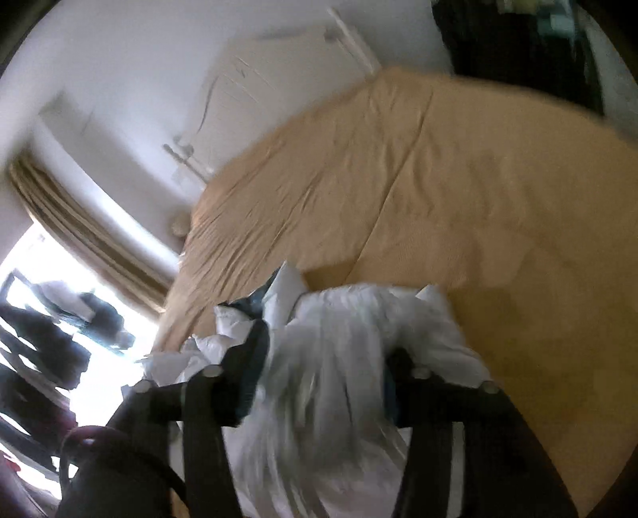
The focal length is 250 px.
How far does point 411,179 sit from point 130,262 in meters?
2.264

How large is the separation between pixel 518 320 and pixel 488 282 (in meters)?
0.052

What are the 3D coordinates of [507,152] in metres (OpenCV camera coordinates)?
(0.284, -0.166, 0.257)

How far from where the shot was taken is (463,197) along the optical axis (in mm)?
274

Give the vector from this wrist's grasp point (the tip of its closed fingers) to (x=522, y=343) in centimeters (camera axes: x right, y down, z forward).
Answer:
(17.8, 3.5, 2.1)

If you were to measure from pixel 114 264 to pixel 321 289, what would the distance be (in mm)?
2136

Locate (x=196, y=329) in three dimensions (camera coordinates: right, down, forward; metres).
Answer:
(-0.301, 0.166, 0.535)

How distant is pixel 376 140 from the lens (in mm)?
518

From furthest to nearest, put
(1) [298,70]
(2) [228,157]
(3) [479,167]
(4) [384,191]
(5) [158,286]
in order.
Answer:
(5) [158,286]
(2) [228,157]
(1) [298,70]
(4) [384,191]
(3) [479,167]

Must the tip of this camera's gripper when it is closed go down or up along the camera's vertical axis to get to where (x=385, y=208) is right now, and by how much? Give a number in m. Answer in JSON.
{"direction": "up", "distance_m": 0.119}

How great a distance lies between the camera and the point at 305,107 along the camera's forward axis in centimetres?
133.6

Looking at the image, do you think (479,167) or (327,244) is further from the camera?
(327,244)

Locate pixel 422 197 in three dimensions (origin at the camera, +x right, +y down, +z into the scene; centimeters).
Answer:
(15.0, -9.4, 32.3)

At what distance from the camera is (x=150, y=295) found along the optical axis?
1803 millimetres

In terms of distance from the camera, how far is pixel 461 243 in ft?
0.803

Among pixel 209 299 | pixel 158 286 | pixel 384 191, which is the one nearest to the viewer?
pixel 384 191

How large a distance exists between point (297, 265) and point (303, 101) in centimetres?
136.0

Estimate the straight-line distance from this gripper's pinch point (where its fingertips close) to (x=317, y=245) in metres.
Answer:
0.295

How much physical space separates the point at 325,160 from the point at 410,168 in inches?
12.09

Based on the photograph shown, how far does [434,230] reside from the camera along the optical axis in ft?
0.914

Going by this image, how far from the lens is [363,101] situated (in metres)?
0.770

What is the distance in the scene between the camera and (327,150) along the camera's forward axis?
0.662m

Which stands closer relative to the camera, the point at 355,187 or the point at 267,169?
the point at 355,187

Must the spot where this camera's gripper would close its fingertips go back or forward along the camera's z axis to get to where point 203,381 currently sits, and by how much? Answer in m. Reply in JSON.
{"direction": "back", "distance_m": 0.063}

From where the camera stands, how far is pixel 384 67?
1159 mm

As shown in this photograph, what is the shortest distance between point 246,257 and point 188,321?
9.98 inches

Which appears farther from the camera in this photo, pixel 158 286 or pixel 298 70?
pixel 158 286
